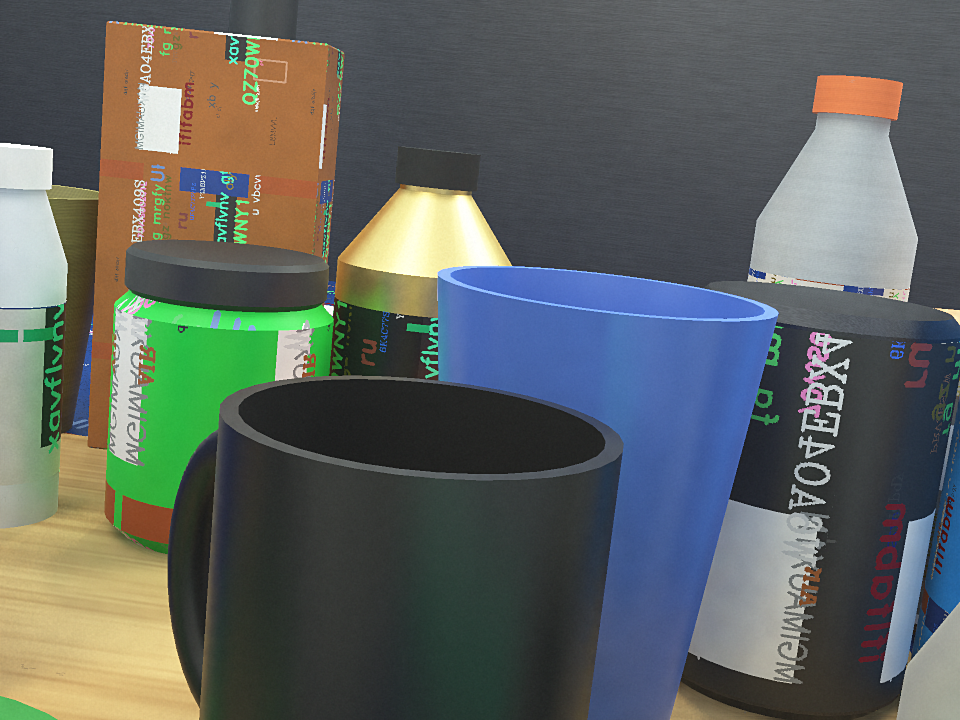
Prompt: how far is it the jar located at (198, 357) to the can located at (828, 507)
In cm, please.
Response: 19.2

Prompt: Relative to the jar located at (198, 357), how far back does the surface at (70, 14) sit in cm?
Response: 78.6

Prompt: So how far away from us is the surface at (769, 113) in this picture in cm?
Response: 96.4

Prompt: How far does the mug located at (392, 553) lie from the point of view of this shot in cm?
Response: 16.3

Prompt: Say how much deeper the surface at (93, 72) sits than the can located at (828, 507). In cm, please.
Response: 85.3

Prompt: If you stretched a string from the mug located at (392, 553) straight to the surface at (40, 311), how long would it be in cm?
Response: 26.0

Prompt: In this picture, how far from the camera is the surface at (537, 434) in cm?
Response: 21.7

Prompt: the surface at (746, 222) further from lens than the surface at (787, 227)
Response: Yes.

